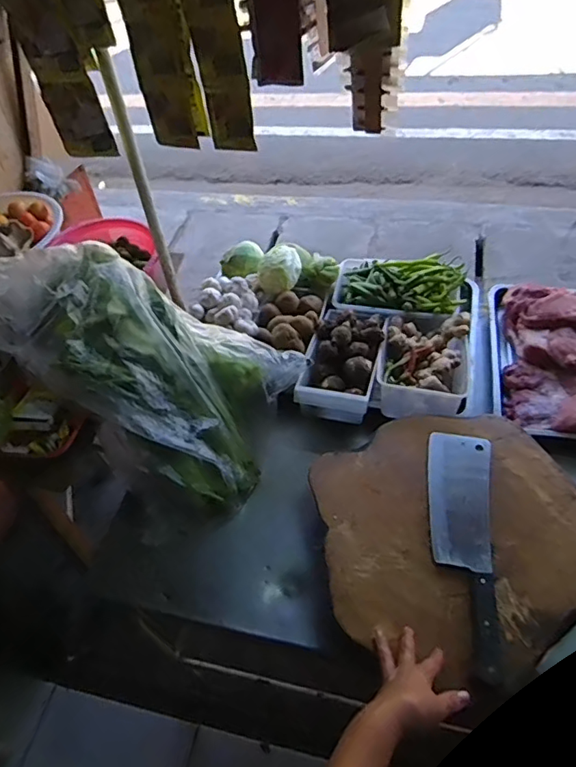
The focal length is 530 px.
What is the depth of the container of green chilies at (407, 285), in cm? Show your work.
Endpoints: (334, 285), (465, 285)
True size ≈ 27.9 cm
Size in the image = 465 − 334 = 131 px
Depth = focal length × true size ÷ size in the image = 530 × 27.9 ÷ 131 = 112.9 cm
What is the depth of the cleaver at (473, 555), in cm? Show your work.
Endpoints: (470, 436), (483, 682)
True size ≈ 35.1 cm
Size in the image = √((483 − 470)² + (682 − 436)²) = 246 px
Depth = focal length × true size ÷ size in the image = 530 × 35.1 ÷ 246 = 75.6 cm
